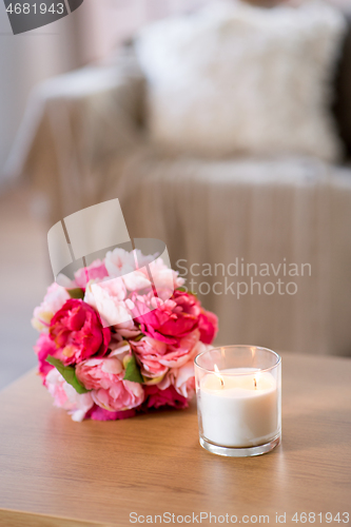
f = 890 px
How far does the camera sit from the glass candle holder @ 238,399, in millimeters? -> The camera is 906 millimeters from the glass candle holder @ 238,399.
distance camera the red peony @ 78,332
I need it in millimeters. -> The camera is 975 millimeters from the red peony @ 78,332.
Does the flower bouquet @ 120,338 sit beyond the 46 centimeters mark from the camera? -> Yes.
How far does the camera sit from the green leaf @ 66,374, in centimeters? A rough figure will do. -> 98 centimeters, roughly.
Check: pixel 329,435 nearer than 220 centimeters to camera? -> Yes.
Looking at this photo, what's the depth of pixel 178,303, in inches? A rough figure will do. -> Roughly 39 inches.
